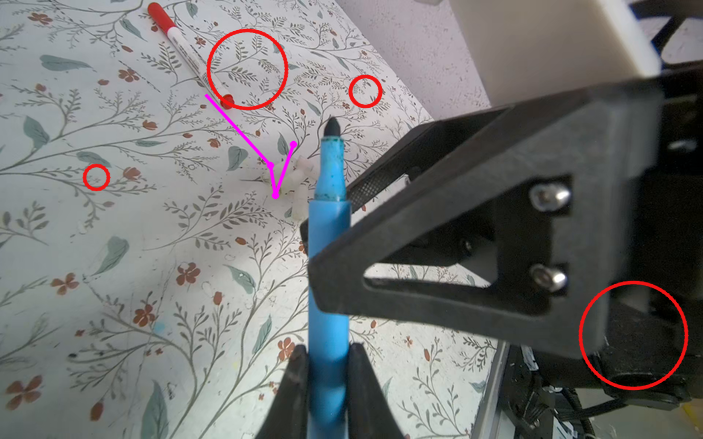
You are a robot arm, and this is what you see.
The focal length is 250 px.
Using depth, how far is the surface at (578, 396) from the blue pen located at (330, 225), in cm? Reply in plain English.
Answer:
They're about 49.0 cm apart.
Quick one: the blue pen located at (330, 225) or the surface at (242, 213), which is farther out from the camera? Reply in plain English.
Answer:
Probably the surface at (242, 213).
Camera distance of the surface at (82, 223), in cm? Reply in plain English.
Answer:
Approximately 17.6 cm.
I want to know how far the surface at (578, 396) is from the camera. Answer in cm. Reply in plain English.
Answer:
I'd say 34.2 cm.
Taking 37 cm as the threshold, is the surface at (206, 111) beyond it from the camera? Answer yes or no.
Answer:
no
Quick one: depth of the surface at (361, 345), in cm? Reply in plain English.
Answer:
The depth is 8.9 cm.
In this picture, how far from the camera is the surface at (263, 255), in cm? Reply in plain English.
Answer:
About 22.8 cm.
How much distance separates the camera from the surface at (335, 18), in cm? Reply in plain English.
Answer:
Maybe 53.1 cm.
